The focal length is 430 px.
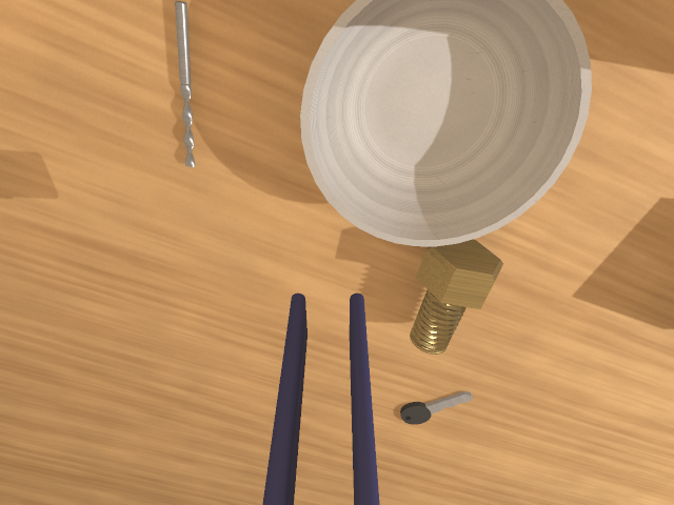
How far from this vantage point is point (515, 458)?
0.988ft

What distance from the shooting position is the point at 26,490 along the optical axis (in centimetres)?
33.6

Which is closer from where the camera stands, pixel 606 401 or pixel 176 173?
pixel 176 173

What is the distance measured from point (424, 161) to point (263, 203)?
73 mm

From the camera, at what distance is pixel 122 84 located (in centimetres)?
16.5

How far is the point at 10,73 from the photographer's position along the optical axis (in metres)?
0.16

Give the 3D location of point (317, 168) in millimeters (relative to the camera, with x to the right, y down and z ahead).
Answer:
(-7, -30, 151)

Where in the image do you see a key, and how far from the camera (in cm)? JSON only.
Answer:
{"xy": [425, 410], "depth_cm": 26.8}

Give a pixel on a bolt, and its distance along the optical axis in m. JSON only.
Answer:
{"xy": [453, 285], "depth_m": 0.178}

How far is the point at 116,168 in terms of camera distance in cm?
18.5

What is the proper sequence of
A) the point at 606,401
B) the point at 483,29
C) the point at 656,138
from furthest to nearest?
the point at 606,401 → the point at 656,138 → the point at 483,29

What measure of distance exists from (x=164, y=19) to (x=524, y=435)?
30.9 cm

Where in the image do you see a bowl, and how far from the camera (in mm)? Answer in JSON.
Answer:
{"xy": [443, 114], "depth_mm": 165}

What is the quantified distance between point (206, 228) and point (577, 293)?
0.19 m

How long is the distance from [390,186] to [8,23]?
6.00 inches

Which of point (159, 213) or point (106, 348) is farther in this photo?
point (106, 348)

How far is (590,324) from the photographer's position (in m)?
0.23

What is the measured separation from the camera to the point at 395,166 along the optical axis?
0.18m

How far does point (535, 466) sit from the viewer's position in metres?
0.31

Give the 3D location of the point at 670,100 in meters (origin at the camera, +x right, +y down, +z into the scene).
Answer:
(0.129, -0.059, 0.165)
